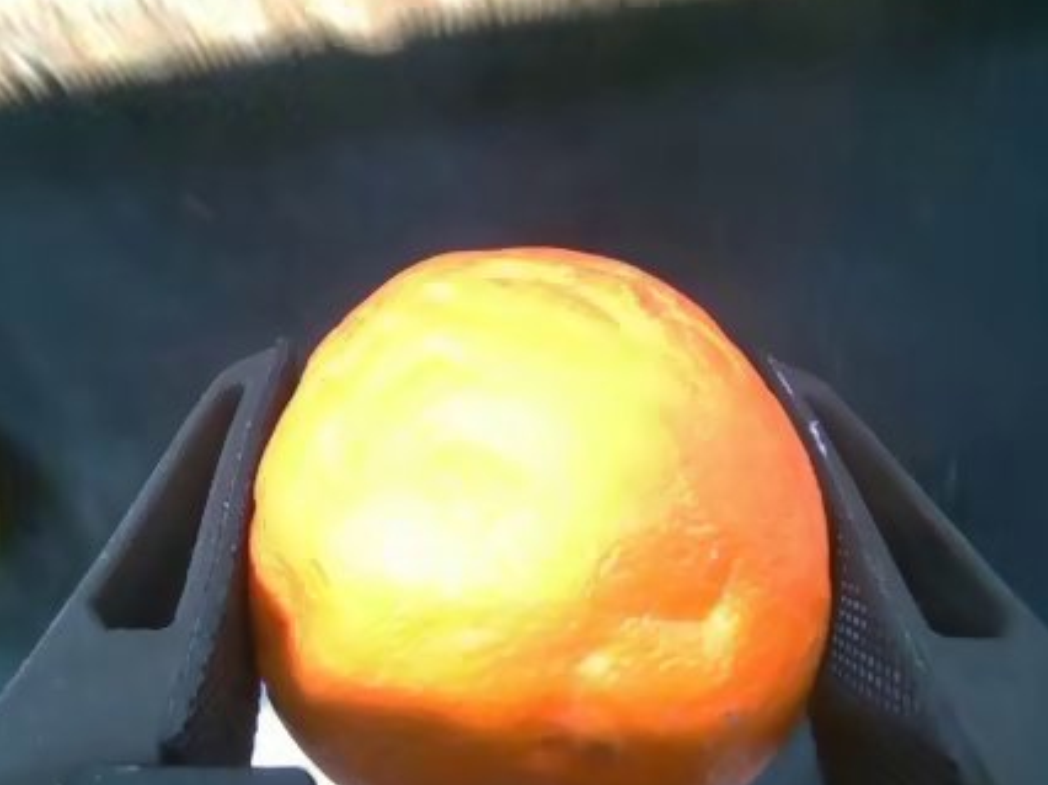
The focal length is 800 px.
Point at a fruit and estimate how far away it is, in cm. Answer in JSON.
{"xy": [542, 537], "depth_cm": 7.3}
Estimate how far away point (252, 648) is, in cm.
9.0
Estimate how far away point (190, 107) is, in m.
0.193
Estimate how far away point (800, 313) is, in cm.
20.1
